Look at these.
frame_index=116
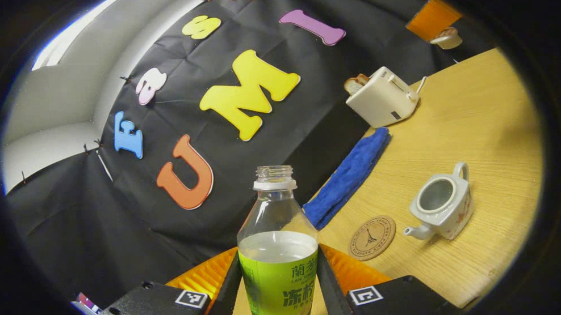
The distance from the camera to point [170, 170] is 68 cm.
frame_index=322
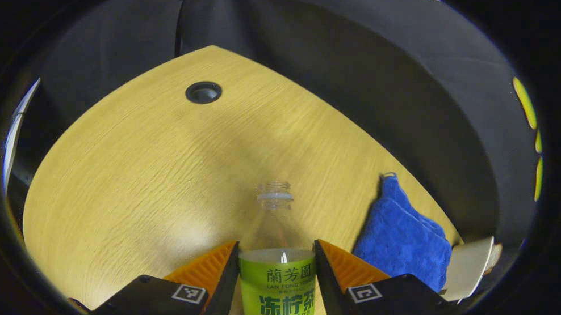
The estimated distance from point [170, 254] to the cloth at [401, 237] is 27 cm.
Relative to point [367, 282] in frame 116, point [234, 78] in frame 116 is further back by 55 cm.
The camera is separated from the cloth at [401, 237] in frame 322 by 18 cm.
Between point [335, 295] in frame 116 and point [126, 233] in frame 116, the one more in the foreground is point [335, 295] in frame 116.
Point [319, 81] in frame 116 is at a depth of 58 cm.
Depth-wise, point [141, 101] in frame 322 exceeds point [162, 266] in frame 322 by 8 cm.
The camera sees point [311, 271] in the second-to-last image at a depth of 9 cm.
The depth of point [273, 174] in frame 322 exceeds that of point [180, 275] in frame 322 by 12 cm.
